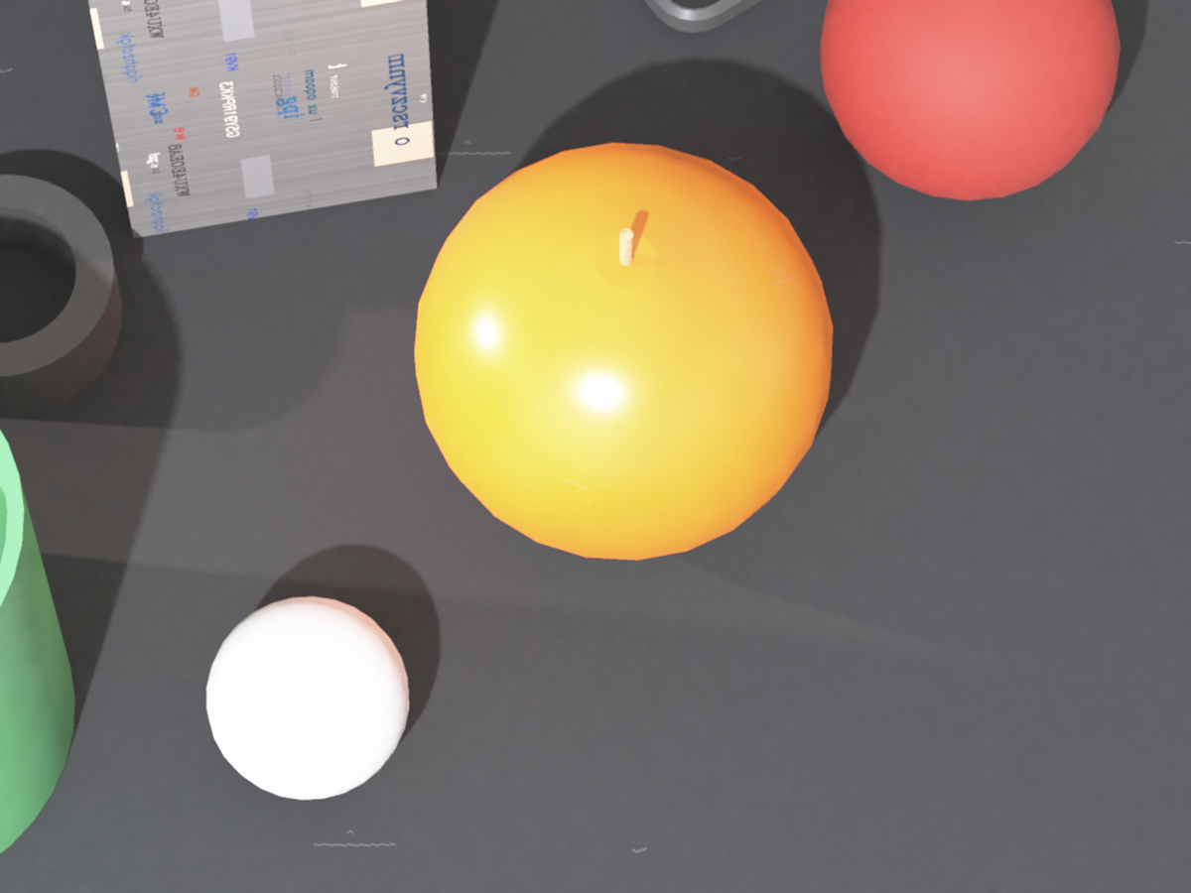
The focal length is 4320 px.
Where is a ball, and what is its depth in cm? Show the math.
Position in the image: (308, 698)
Opposite edges: (236, 626), (378, 769)
Span in the image = sqrt((378 - 236)^2 + (769 - 626)^2) = 202 px
Real span: about 3.9 cm
Depth = focal length * real span / span in the image = 4320 * 3.9 / 202 = 83.4 cm
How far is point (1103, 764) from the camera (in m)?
0.867
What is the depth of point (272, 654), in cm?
83.5
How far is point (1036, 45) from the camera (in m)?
0.878
